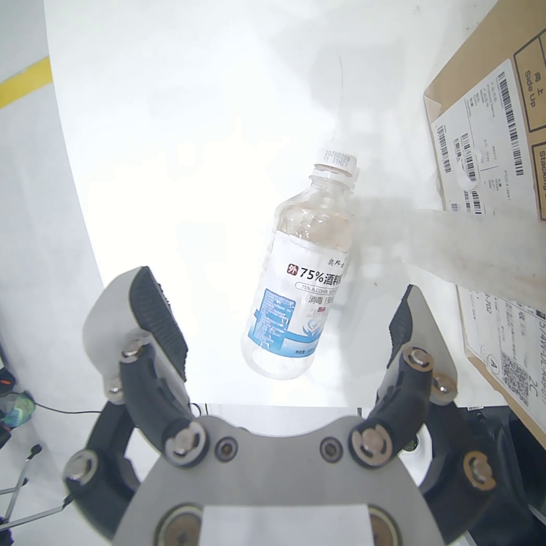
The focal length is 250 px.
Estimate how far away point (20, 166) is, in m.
0.955
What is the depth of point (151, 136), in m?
0.226
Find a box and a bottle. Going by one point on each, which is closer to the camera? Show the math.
Box: at (524, 110), depth ~ 9.4 cm
Bottle: at (305, 266), depth ~ 17.0 cm
Compare the depths: 9.4 < 17.0
Answer: box
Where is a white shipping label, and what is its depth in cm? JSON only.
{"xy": [542, 351], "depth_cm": 12.0}
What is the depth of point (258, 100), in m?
0.204
